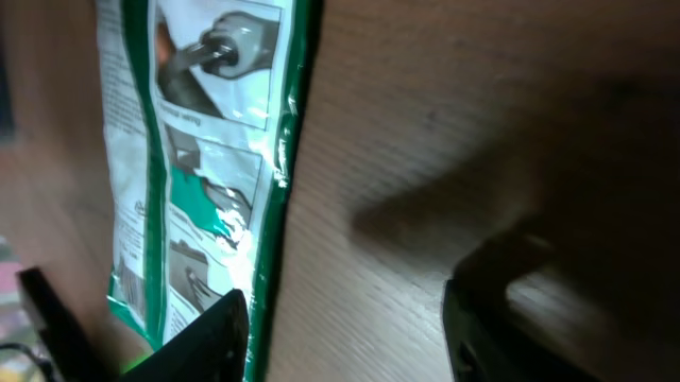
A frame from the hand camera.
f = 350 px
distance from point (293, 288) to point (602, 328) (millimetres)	98
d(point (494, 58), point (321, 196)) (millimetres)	66
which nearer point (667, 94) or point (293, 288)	point (667, 94)
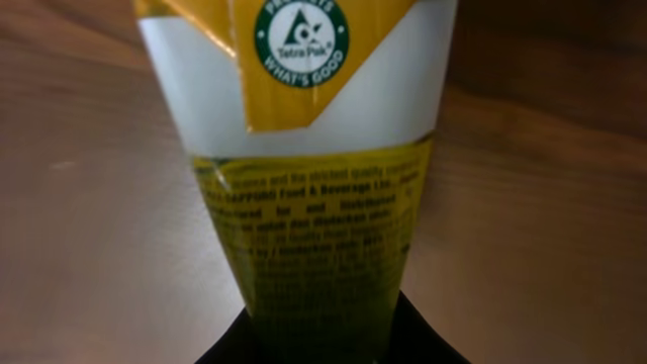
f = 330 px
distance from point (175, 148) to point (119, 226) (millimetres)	55
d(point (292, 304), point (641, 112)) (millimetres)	164
